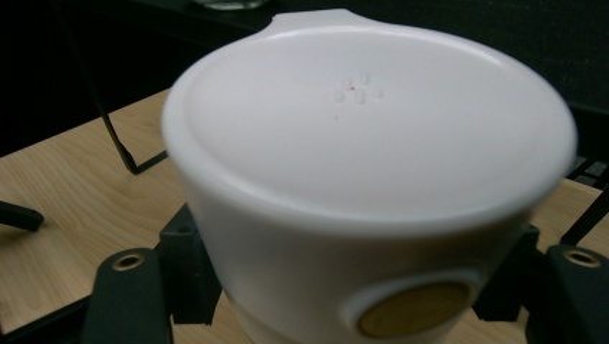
**How far is the point at (26, 199) from me, looking through this camera?**
333 mm.

**Find out if the point at (42, 235) is farther than 200 mm from the camera
Reply YES or NO.**
YES.

**From the camera, how far is the point at (204, 281)?**
74 mm.

